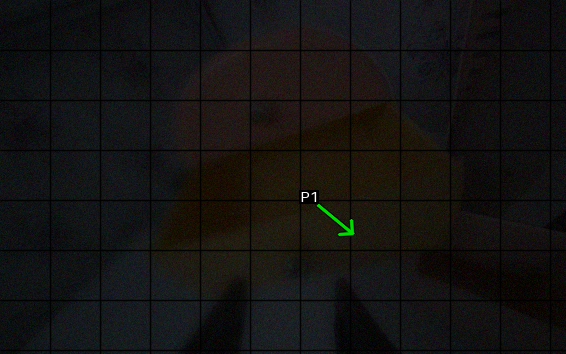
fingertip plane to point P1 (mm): 41
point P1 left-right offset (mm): 45 to the right
